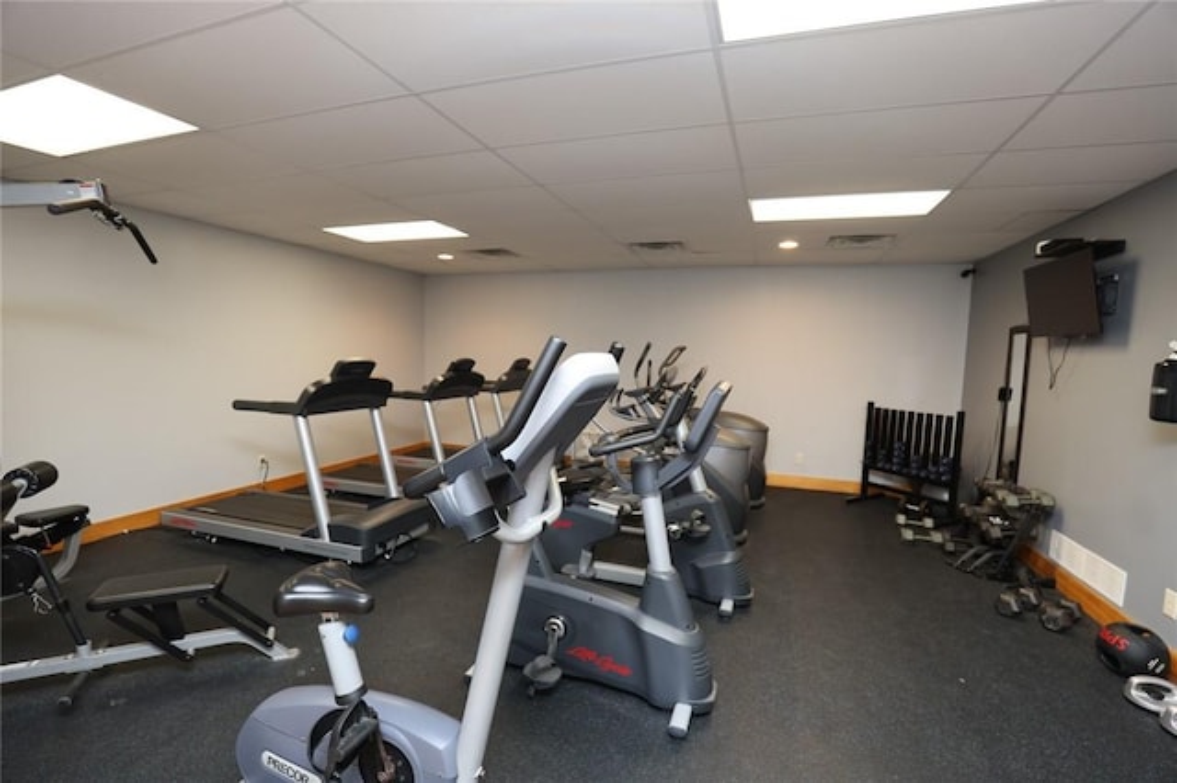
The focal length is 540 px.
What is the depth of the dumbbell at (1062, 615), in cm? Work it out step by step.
Opposite edges: (1037, 615), (1082, 615)
Actual span ~ 22.9 cm
Apparent span = 1082 - 1037 = 45 px
Distance = focal length * actual span / apparent span = 540 * 22.9 / 45 = 274.8 cm
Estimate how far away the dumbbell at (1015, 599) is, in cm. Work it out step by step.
Opposite edges: (994, 601), (1042, 601)
Actual span ~ 26.3 cm
Apparent span = 1042 - 994 = 48 px
Distance = focal length * actual span / apparent span = 540 * 26.3 / 48 = 295.9 cm
